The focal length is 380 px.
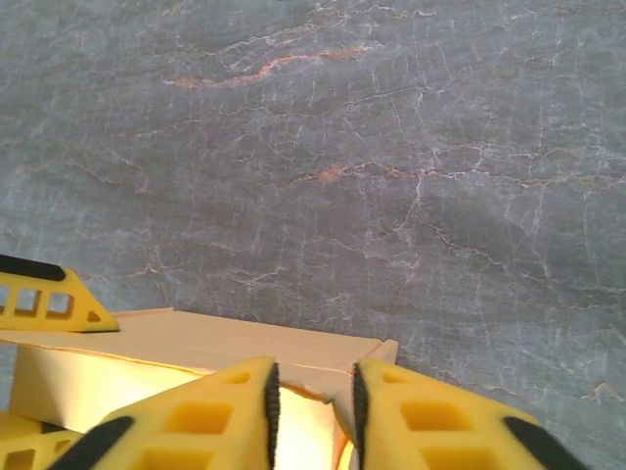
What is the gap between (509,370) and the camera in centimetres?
20.2

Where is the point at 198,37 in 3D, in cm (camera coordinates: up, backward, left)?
(17.5, -34.2, 10.7)

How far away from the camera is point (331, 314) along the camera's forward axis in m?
0.238

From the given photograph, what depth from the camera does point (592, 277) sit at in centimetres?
20.3

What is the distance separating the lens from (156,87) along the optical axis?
340 mm

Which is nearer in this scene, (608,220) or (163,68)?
(608,220)

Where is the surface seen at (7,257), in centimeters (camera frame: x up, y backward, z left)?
(-0.9, -14.1, 11.6)

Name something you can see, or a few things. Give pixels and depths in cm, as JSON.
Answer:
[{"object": "box", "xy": [196, 338], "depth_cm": 17.6}]

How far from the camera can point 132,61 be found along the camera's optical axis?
1.177 ft

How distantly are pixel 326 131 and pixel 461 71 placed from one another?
100 millimetres

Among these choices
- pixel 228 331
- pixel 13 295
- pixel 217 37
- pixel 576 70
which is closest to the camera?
pixel 13 295

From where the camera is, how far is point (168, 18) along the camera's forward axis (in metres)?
0.362

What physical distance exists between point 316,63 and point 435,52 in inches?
3.50

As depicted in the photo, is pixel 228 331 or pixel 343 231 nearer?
pixel 228 331

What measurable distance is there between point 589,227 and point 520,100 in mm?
90

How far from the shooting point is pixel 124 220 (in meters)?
0.307

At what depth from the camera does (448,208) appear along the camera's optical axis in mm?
235

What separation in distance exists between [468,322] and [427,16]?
21.9cm
